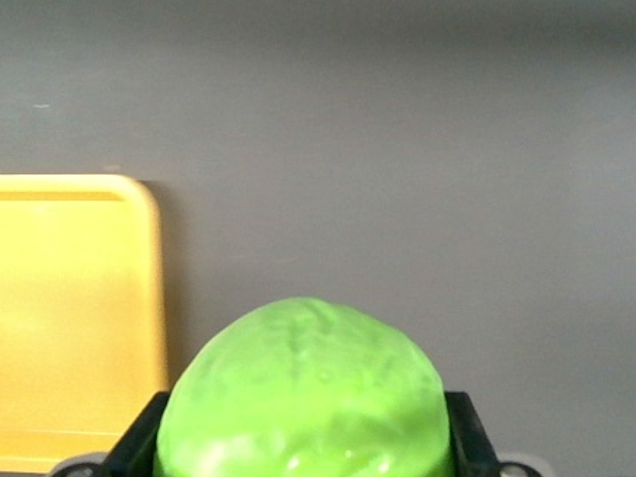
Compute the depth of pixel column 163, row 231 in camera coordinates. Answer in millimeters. Depth: 488mm.
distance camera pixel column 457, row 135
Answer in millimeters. Its depth is about 451mm.
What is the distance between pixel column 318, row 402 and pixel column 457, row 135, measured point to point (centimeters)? Around 36.5cm, point to point.
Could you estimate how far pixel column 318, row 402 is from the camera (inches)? I'd estimate 4.9in.
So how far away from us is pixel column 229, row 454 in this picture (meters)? 0.118m from the camera.
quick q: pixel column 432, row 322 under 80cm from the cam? Yes.
